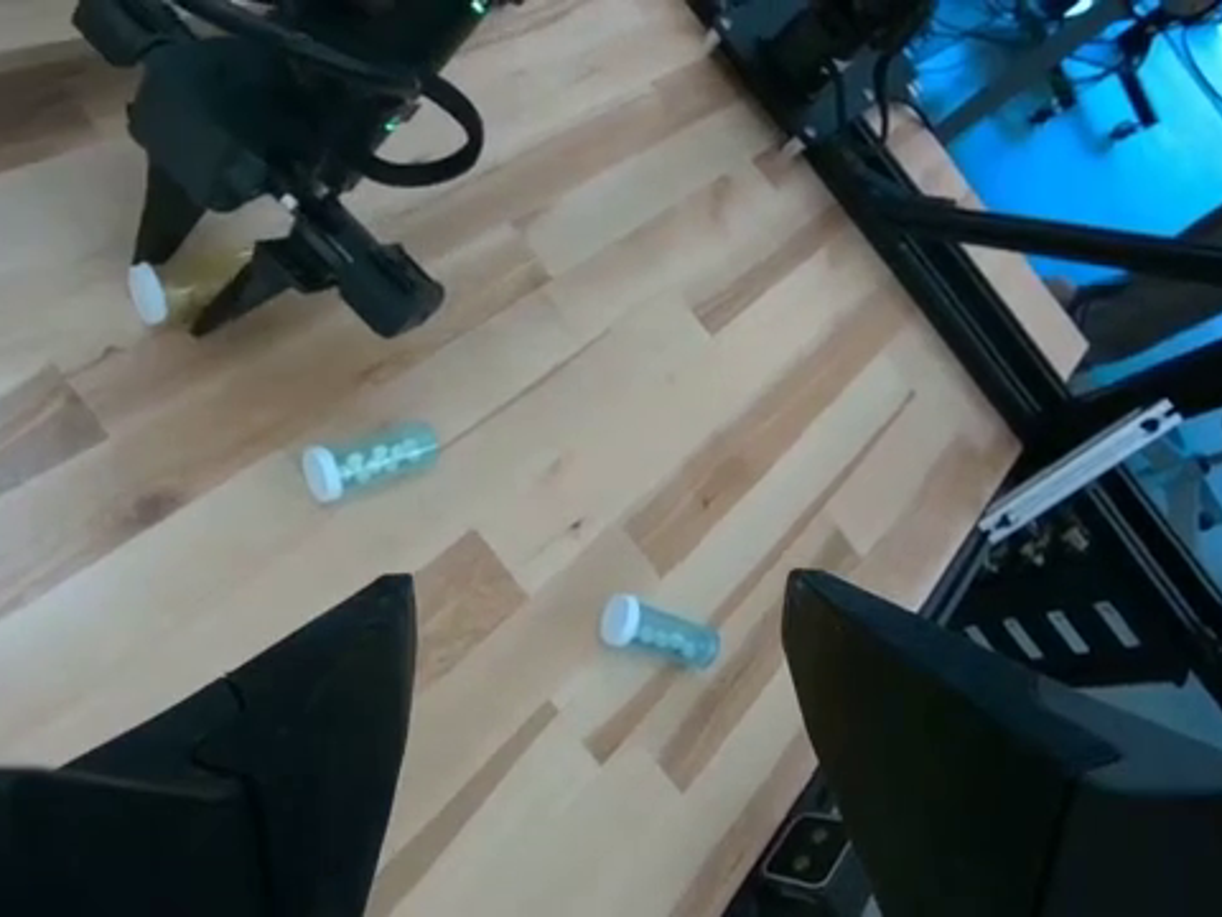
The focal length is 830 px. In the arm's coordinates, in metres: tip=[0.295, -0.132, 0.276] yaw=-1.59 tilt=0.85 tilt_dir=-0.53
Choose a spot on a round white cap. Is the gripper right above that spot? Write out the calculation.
Round white cap: pixel (622, 615)
Spot straight below the gripper: (223, 726)
Error right in the picture: about 0.187 m
Error up in the picture: about 0.059 m
Picture right, in the arm's axes = (cos(yaw), sin(yaw)) = (cos(-1.59), sin(-1.59)) = (-0.019, -1.000)
Picture up, in the arm's axes = (-sin(yaw), cos(yaw)) = (1.000, -0.019)
Move = error right * picture right + error up * picture up = 0.187 * (-0.019, -1.000) + 0.059 * (1.000, -0.019) = (0.055, -0.188) m
Goal = tip + move = (0.295, -0.132) + (0.055, -0.188) = (0.350, -0.320) m
Length of the move = sqrt(0.055^2 + (-0.188)^2) = 0.196 m
Lined up (within 0.02 m)? 0.196 >= 0.02, so no
